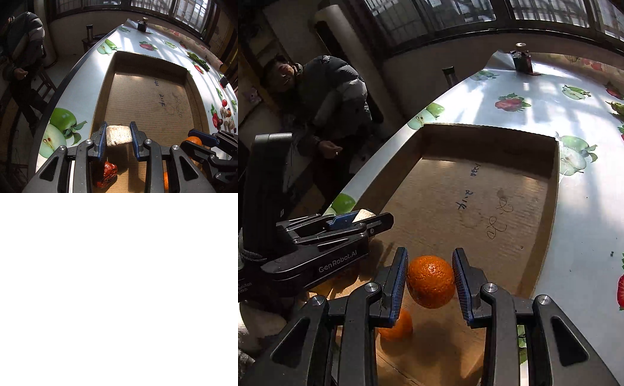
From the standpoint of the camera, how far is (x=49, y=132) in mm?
100

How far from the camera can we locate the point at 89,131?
4.98 inches

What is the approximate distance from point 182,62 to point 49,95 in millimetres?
1311

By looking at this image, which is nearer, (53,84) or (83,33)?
(53,84)

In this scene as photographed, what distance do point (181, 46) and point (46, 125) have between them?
652 mm

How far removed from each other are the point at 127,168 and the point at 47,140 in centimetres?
12.2

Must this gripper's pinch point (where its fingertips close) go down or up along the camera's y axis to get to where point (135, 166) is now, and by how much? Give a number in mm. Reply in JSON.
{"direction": "down", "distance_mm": 58}

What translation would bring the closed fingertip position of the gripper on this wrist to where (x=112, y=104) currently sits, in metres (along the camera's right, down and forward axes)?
(-0.011, -0.028, 0.021)

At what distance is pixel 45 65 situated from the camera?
3.813ft

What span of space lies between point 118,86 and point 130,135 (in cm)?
10.2

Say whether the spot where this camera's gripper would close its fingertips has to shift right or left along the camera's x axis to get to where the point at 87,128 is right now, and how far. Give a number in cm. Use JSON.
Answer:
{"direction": "left", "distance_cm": 4.7}

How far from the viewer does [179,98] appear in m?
0.169

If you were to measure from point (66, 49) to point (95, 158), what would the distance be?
5.881 feet

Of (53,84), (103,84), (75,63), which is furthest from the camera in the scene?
(75,63)

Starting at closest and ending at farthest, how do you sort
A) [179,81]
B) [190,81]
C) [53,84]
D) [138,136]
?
1. [138,136]
2. [190,81]
3. [179,81]
4. [53,84]

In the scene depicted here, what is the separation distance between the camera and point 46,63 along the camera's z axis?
1.141 meters

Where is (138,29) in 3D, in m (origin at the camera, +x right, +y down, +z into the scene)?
(0.119, -0.413, 0.408)

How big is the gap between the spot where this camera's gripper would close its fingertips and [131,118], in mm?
24

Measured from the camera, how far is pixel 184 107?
158 millimetres

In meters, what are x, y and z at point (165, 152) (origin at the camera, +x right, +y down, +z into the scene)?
(0.040, 0.044, 0.060)

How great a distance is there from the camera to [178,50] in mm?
330

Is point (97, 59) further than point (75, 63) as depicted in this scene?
No

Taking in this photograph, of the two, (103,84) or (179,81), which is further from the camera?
(179,81)

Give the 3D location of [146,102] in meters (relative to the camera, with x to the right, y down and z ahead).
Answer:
(0.048, 0.005, 0.157)

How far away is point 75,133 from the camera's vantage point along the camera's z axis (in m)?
0.119

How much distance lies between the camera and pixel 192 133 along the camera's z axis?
3.83 inches

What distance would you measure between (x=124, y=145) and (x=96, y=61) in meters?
0.176
